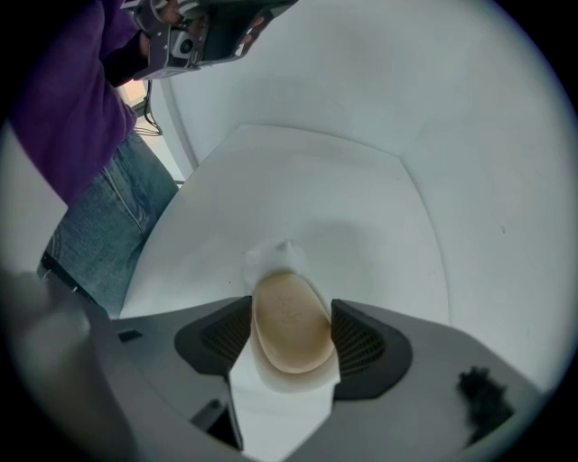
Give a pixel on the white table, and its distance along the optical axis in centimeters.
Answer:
(316, 189), 26.2 centimeters

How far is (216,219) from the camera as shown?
203mm

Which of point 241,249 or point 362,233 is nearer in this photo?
point 241,249

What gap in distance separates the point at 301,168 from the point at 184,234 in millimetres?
261

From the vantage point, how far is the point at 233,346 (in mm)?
64

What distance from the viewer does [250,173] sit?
0.262 m

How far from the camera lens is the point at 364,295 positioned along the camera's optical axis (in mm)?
177

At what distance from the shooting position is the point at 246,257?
0.599ft

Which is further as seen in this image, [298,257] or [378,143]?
[378,143]

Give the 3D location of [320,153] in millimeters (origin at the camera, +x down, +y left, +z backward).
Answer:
(-201, -79, -329)

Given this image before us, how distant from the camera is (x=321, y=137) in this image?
1.246ft

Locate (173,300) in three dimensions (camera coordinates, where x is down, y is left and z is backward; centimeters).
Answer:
(9.5, 15.8, -13.9)

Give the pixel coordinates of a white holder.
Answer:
(278, 254)

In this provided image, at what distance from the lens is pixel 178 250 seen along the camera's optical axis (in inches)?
6.74

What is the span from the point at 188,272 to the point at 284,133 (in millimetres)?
422

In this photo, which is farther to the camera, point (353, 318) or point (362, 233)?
point (362, 233)

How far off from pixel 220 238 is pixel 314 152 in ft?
0.998

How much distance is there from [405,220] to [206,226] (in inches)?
15.82

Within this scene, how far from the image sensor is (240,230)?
0.201m
